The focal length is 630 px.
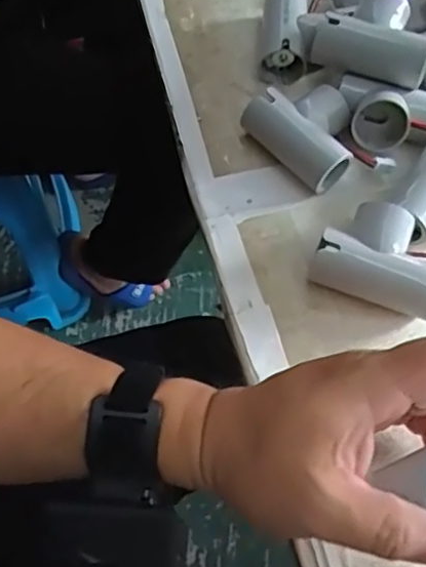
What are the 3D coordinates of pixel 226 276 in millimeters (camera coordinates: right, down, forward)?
(8, -5, 397)

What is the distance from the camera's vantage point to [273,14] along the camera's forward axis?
1.535ft

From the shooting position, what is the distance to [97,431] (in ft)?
1.010

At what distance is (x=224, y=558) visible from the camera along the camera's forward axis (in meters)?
1.023

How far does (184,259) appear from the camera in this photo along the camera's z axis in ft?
4.005

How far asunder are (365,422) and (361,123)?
0.755 ft

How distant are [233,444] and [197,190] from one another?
195 millimetres

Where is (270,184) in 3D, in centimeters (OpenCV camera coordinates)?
(3.9, -6.8, 43.2)

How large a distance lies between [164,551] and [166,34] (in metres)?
0.373

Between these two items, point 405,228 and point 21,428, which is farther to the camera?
point 405,228

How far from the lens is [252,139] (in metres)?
0.454

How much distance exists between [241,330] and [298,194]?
10.6 centimetres

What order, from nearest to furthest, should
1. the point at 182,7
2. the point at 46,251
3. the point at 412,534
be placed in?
the point at 412,534 → the point at 182,7 → the point at 46,251

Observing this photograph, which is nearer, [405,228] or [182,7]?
[405,228]

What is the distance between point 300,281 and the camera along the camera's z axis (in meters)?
0.403

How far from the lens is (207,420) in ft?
1.014

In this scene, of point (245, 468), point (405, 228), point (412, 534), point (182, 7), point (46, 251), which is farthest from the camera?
point (46, 251)

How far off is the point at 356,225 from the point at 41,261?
0.706 meters

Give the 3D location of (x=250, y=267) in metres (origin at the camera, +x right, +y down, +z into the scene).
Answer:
(0.024, -0.011, 0.404)

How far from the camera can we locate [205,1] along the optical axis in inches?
20.05

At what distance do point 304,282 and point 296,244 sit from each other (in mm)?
28

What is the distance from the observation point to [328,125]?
16.76 inches

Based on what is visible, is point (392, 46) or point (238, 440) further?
point (392, 46)
